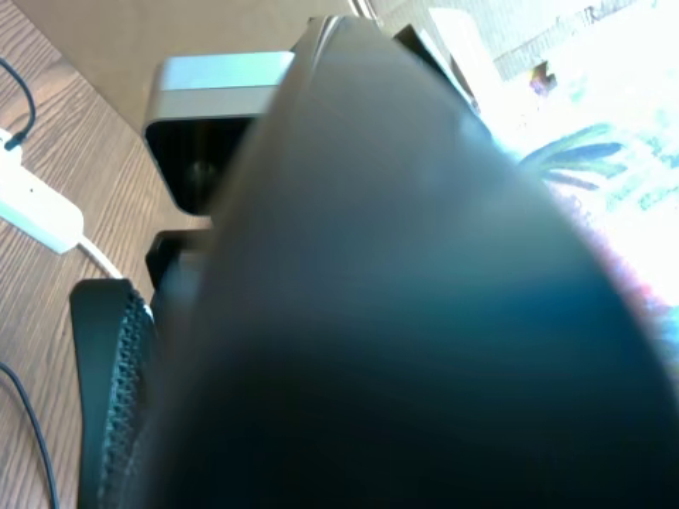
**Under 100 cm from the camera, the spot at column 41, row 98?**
yes

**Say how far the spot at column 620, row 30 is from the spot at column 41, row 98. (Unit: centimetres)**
approx. 92.7 cm

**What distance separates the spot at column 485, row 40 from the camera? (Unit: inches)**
approx. 30.8 in

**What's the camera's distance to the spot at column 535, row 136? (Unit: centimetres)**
approx. 93.4 cm

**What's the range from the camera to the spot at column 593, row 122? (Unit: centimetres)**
approx. 93.7 cm

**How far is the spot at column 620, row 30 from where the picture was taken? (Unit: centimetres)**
approx. 81.7 cm

